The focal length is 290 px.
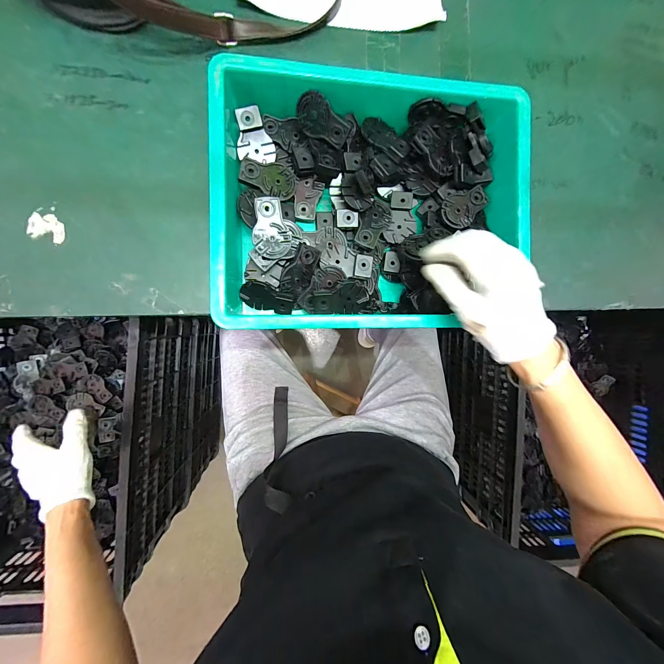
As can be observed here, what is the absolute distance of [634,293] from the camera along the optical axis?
43.0cm

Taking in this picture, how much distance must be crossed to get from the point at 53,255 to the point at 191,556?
1.167m

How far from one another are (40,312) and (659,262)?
828 mm

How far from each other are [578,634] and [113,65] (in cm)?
65.6

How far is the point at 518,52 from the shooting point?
408 mm

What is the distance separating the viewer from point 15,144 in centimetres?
31.4

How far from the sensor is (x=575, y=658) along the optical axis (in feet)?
0.558

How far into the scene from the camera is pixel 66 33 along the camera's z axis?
12.91 inches

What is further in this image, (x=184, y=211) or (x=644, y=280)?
(x=644, y=280)

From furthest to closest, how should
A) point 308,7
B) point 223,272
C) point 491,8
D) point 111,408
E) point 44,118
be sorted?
point 111,408 → point 491,8 → point 308,7 → point 44,118 → point 223,272

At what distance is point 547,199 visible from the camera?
40.7 cm

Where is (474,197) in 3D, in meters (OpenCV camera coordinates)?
(0.177, -0.166, 0.363)

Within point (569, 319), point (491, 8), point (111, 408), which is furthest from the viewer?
point (569, 319)

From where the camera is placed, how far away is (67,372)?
0.561 meters

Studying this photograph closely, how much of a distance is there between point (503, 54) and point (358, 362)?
883mm

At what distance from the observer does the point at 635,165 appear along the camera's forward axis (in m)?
0.426

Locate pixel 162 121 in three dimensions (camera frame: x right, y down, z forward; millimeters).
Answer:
(-201, -250, 348)

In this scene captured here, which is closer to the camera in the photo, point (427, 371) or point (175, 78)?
point (175, 78)

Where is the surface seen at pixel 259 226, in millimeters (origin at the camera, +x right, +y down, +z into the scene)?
(-78, -114, 316)

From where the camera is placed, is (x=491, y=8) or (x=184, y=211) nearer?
(x=184, y=211)

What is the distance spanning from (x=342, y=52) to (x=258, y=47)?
105mm

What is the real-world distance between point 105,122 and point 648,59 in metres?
0.745

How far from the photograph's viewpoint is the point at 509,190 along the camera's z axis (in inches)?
13.34
